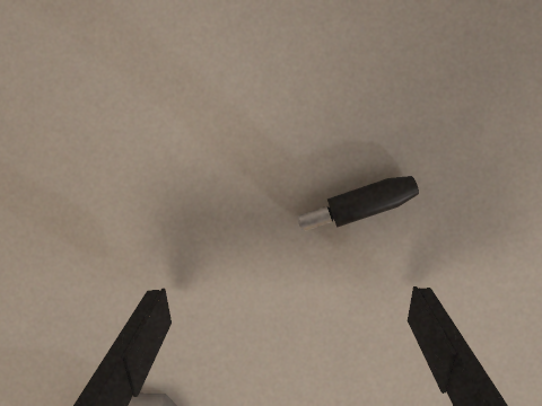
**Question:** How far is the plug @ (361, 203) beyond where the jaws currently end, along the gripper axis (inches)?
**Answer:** 0.2 in

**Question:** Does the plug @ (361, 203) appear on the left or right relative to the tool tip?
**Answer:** Right

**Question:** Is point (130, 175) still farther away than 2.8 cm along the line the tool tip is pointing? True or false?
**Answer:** False

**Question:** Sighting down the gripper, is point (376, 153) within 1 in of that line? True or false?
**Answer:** False

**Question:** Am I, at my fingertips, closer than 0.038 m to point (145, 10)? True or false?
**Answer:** False

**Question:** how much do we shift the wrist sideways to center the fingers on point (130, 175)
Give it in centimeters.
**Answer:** Left: 5.0 cm

